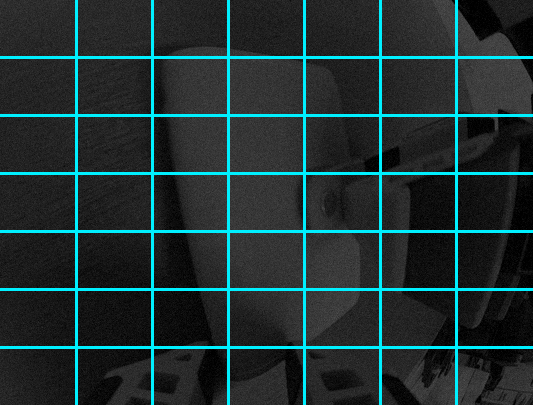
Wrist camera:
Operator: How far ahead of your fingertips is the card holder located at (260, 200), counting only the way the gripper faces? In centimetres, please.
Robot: 1.8
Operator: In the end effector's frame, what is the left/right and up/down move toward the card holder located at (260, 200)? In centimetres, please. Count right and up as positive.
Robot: +0.0, +4.8
